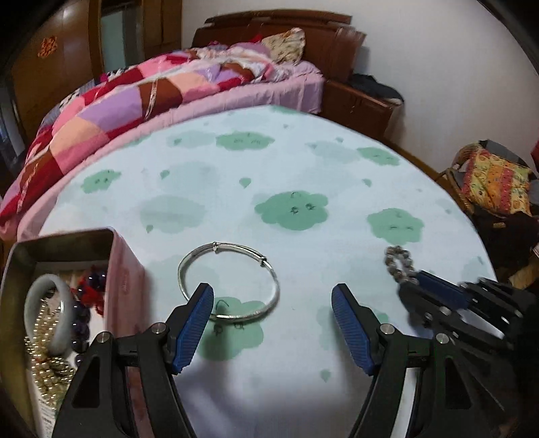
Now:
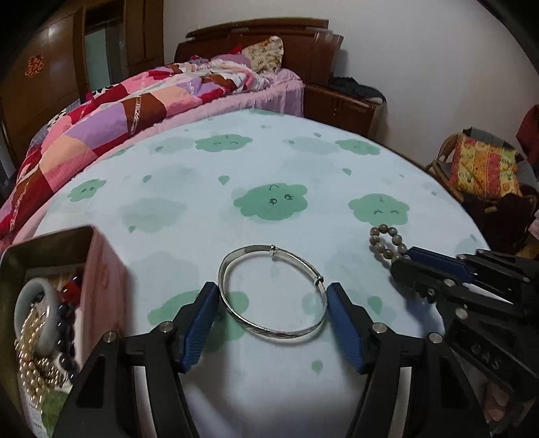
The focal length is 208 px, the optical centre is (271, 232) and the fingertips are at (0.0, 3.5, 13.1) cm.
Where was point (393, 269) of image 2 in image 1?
[401, 290]
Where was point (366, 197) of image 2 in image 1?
[384, 212]
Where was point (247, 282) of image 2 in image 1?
[265, 292]
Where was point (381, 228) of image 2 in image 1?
[395, 249]
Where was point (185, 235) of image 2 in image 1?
[206, 240]
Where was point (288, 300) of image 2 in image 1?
[303, 311]
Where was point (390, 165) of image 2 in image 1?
[408, 179]
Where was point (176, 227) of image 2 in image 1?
[195, 231]
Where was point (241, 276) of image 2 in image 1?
[260, 286]
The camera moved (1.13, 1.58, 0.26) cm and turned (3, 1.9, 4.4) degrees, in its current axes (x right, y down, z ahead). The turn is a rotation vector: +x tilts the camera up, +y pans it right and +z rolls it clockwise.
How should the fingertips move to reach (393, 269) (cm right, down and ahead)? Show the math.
Match in image 1: (401, 290)
Lens distortion: too large to triangulate
Depth ≈ 12.8 cm
Right of the camera ≈ 8.7 cm
Down from the camera ≈ 2.6 cm
From the fingertips = (right, down, depth) − fingertips = (8.7, 2.6, 12.8) − (0.0, 3.5, 13.1) = (8.7, -0.9, -0.3) cm
If I closed now, would that point be between the fingertips? no
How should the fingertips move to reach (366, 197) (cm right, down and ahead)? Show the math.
Match in image 1: (384, 212)
Lens distortion: large, but it has little effect on this depth
Without the rotation = (384, 212) rotated by (-3, -1.9, -4.4) degrees = (373, 215)
Parallax in y = 215 − 197 = 18 px
Pixels from centre = 215 − 232 = -17 px
Depth = (focal length × move down − pixels from centre × move ahead) ÷ parallax = (208 × 1.58 − (-17) × 0.26) ÷ 18 = (328.64 − (-4.42)) ÷ 18 = 333.06 ÷ 18 = 18.5 cm
Right of the camera ≈ 9.2 cm
Down from the camera ≈ -3.4 cm
From the fingertips = (right, down, depth) − fingertips = (9.2, -3.4, 18.5) − (0.0, 3.5, 13.1) = (9.2, -6.9, 5.4) cm
If I closed now, would that point be between the fingertips? no
